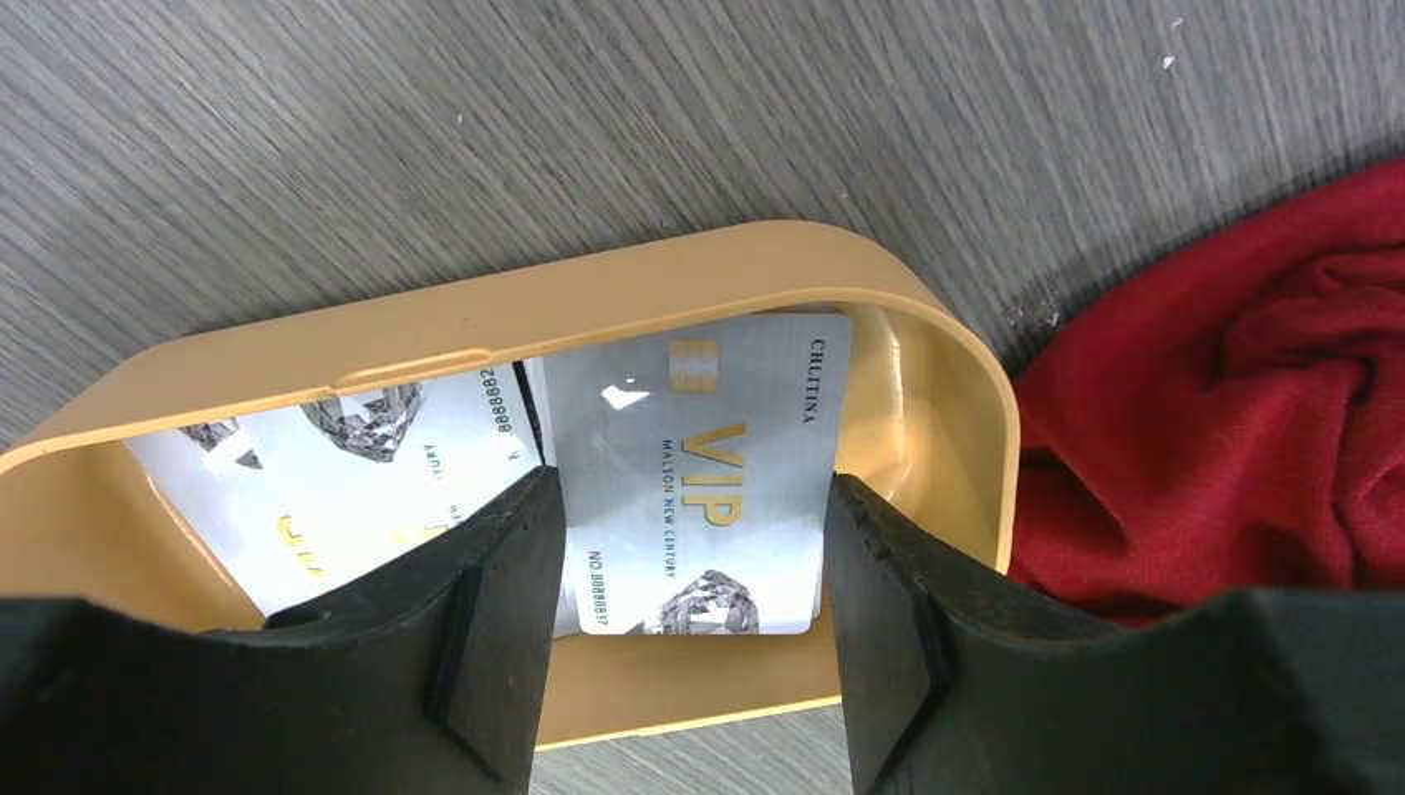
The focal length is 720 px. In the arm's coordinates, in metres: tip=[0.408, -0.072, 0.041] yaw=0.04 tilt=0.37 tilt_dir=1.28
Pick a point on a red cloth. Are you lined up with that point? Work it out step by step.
Red cloth: at (1226, 381)
Going straight down, the gripper lands at: (690, 486)
Error right in the picture ≈ 0.103 m
Error up in the picture ≈ 0.025 m
Picture right, in the arm's axes = (cos(yaw), sin(yaw)) = (cos(0.04), sin(0.04)) = (0.999, 0.040)
Picture up, in the arm's axes = (-sin(yaw), cos(yaw)) = (-0.040, 0.999)
Move = error right × picture right + error up × picture up = 0.103 × (0.999, 0.040) + 0.025 × (-0.040, 0.999) = (0.102, 0.029) m
Target = tip + move = (0.408, -0.072) + (0.102, 0.029) = (0.510, -0.043) m
Distance to move = √(0.102² + 0.029²) = 0.106 m
Lined up (within 0.02 m)? 0.106 ≥ 0.02, so no
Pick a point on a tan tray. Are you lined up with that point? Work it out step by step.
Tan tray: at (663, 265)
Going straight down, the gripper lands at: (690, 486)
Error right in the picture ≈ -0.004 m
Error up in the picture ≈ 0.048 m
Picture right, in the arm's axes = (cos(yaw), sin(yaw)) = (cos(0.04), sin(0.04)) = (0.999, 0.040)
Picture up, in the arm's axes = (-sin(yaw), cos(yaw)) = (-0.040, 0.999)
Move = error right × picture right + error up × picture up = -0.004 × (0.999, 0.040) + 0.048 × (-0.040, 0.999) = (-0.006, 0.048) m
Target = tip + move = (0.408, -0.072) + (-0.006, 0.048) = (0.402, -0.024) m
Distance to move = √((-0.006)² + 0.048²) = 0.048 m
Lined up (within 0.02 m)? 0.048 ≥ 0.02, so no
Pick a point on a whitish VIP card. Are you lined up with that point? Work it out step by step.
Whitish VIP card: at (696, 390)
Going straight down, the gripper lands at: (690, 486)
Error right in the picture ≈ 0.001 m
Error up in the picture ≈ 0.023 m
Picture right, in the arm's axes = (cos(yaw), sin(yaw)) = (cos(0.04), sin(0.04)) = (0.999, 0.040)
Picture up, in the arm's axes = (-sin(yaw), cos(yaw)) = (-0.040, 0.999)
Move = error right × picture right + error up × picture up = 0.001 × (0.999, 0.040) + 0.023 × (-0.040, 0.999) = (0.000, 0.023) m
Target = tip + move = (0.408, -0.072) + (0.000, 0.023) = (0.408, -0.049) m
Distance to move = √(0.000² + 0.023²) = 0.023 m
Lined up (within 0.02 m)? 0.023 ≥ 0.02, so no
